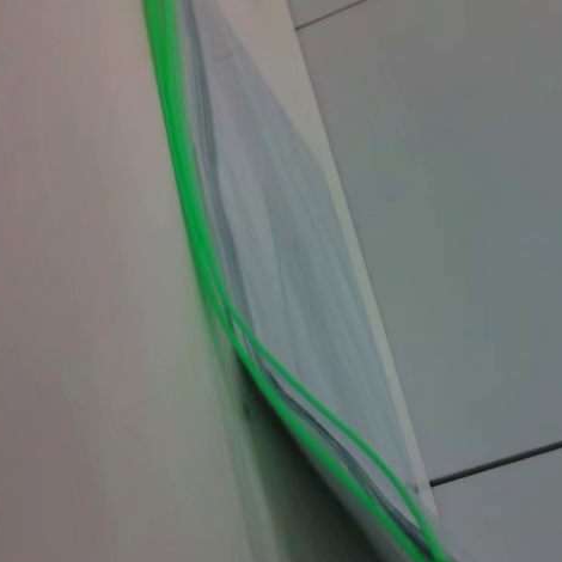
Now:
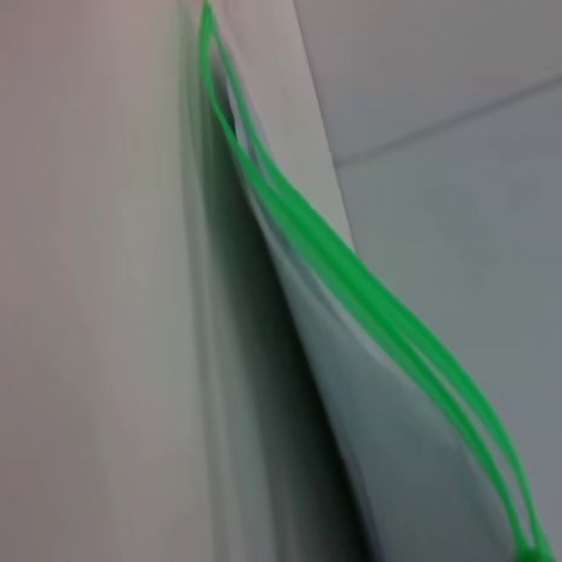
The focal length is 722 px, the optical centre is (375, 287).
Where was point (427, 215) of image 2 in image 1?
[387, 72]
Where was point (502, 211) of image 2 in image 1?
[460, 65]
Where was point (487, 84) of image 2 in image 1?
out of view
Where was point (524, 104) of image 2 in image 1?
out of view
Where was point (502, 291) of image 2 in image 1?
[460, 142]
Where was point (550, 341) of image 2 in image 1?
[504, 186]
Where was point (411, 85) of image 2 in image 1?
out of view
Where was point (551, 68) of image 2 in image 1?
out of view
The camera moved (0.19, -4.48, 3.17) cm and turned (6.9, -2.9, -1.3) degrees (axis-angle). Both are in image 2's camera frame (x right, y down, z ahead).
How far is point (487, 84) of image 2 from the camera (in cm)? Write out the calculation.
In image 1: out of view, so can't triangulate
Depth ≈ 59.8 cm
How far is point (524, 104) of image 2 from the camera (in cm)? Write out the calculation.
In image 1: out of view, so can't triangulate
Depth ≈ 59.0 cm
